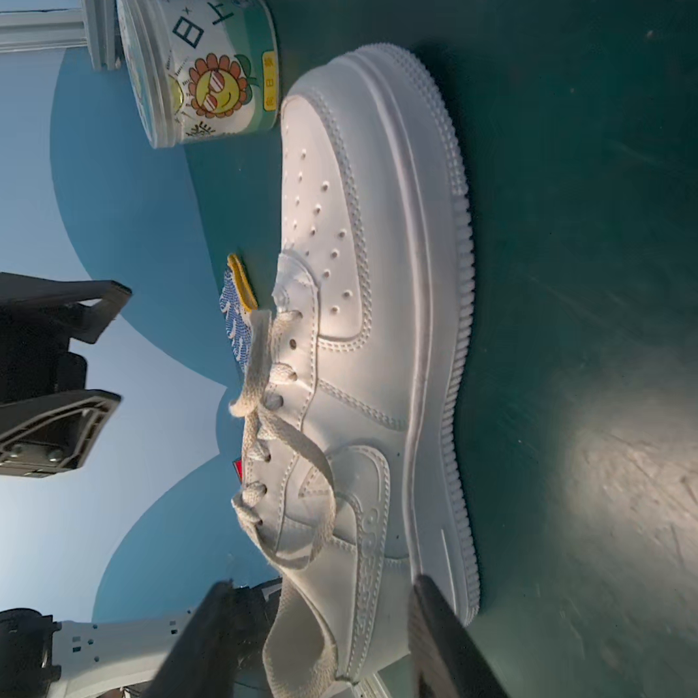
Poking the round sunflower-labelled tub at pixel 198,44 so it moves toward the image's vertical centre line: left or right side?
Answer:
left
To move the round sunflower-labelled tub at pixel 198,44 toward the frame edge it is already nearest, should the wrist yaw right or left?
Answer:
right
